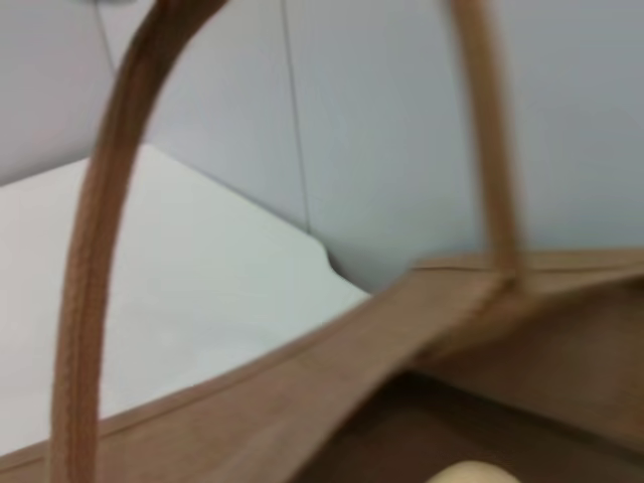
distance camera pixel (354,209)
about 21.0 inches

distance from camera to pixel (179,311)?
about 20.0 inches

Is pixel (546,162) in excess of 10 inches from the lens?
yep

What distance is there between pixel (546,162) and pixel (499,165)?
about 1.4 inches

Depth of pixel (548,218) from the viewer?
about 15.0 inches

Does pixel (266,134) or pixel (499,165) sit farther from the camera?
pixel (266,134)

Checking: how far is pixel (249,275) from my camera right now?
about 21.5 inches

